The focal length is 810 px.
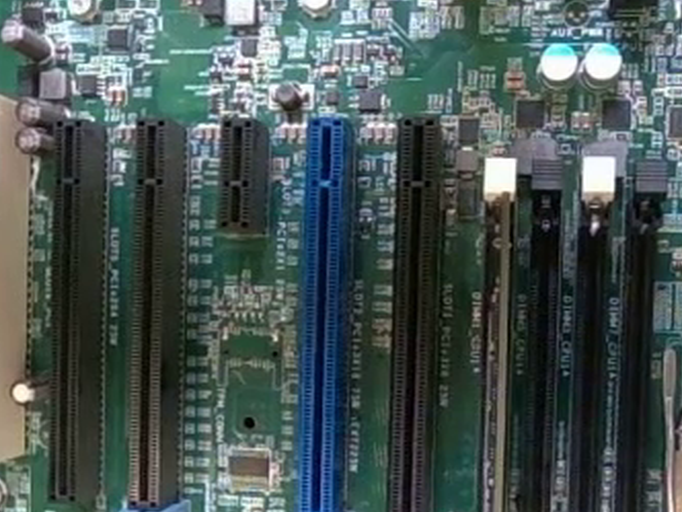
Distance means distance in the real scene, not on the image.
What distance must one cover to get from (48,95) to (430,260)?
0.103 metres

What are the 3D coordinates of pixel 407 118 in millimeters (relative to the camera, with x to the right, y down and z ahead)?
(15, -30, 179)

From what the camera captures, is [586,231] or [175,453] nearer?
[586,231]

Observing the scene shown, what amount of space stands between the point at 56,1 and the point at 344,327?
10.8 centimetres

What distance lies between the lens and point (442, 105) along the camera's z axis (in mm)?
186

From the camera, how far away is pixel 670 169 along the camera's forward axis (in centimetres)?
17.3

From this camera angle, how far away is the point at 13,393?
0.642ft

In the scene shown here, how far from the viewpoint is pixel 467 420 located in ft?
0.588

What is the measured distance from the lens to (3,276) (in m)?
0.199

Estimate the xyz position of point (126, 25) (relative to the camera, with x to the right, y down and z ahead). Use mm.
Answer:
(-51, -55, 206)

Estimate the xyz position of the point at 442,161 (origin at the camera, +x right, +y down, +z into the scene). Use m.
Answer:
(0.023, -0.021, 0.182)

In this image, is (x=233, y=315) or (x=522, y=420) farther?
(x=233, y=315)

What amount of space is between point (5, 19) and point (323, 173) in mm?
93

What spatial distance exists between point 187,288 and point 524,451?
0.288 ft

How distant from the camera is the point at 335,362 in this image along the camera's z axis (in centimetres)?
18.0

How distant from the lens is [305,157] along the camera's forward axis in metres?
0.184

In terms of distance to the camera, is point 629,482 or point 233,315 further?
point 233,315

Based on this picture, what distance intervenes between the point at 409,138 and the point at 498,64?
0.091 feet

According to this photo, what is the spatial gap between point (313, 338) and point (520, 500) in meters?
0.059

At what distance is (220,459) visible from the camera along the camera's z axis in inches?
7.60

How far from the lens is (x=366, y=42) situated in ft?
0.629
